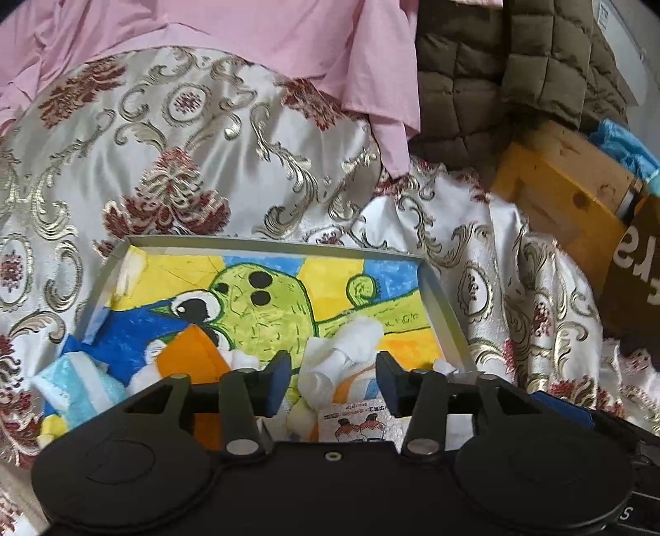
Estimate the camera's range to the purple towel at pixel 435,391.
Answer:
not visible
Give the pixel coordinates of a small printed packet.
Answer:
357,424
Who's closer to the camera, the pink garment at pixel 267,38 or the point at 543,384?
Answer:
the point at 543,384
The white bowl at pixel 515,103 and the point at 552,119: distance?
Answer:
not in frame
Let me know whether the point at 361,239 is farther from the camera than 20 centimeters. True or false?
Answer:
true
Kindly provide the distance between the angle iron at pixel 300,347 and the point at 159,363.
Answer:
not in the image
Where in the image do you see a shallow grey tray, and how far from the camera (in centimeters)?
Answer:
442,304, 31.6 centimeters
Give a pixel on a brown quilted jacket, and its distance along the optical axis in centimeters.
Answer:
516,74, 32.2 centimeters
